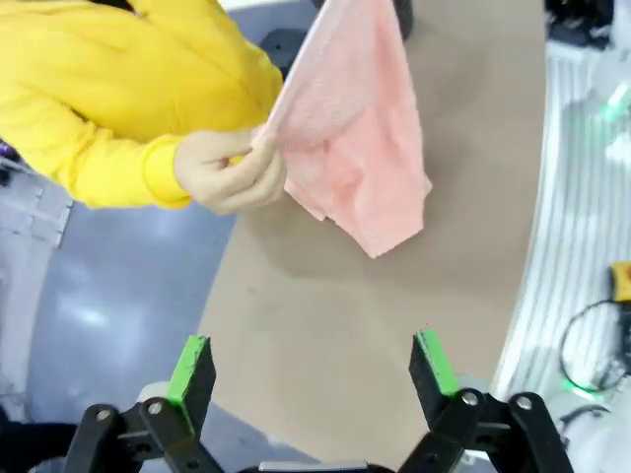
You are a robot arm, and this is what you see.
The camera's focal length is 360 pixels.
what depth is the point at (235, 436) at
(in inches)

63.1

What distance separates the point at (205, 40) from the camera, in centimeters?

58.8

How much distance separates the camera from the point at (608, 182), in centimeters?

61.7

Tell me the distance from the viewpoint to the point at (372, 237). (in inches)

24.9

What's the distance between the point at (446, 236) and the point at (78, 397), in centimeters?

276.3

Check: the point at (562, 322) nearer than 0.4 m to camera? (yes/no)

No

